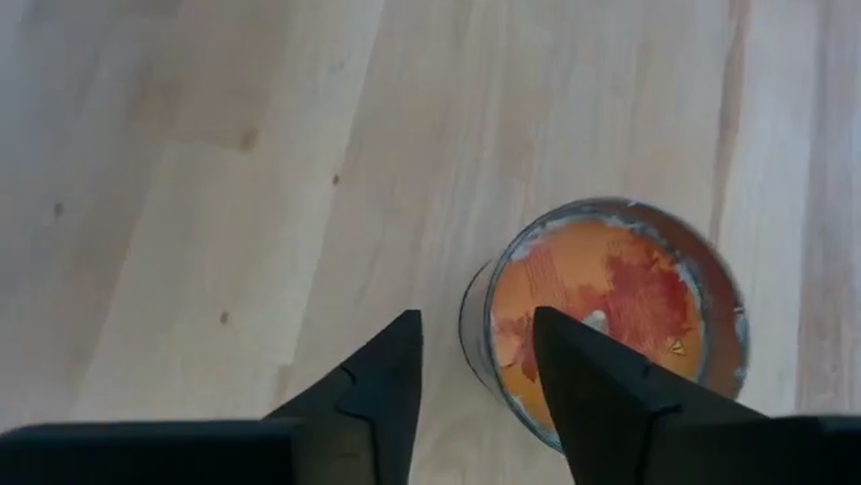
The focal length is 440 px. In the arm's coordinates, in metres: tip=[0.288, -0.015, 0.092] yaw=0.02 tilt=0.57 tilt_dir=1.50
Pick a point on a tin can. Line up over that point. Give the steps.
Tin can: pixel (608, 260)
Going straight down, the gripper lands at: (444, 333)
Offset right in the picture ≈ 0.043 m
Offset up in the picture ≈ 0.018 m
Picture right, in the arm's axes = (cos(yaw), sin(yaw)) = (cos(0.02), sin(0.02)) = (1.000, 0.020)
Picture up, in the arm's axes = (-sin(yaw), cos(yaw)) = (-0.020, 1.000)
Move = offset right × picture right + offset up × picture up = 0.043 × (1.000, 0.020) + 0.018 × (-0.020, 1.000) = (0.043, 0.019) m
New position = tip + move = (0.288, -0.015) + (0.043, 0.019) = (0.331, 0.004) m
Distance to move = √(0.043² + 0.019²) = 0.047 m
Already lined up (within 0.02 m)? 0.047 ≥ 0.02, so no
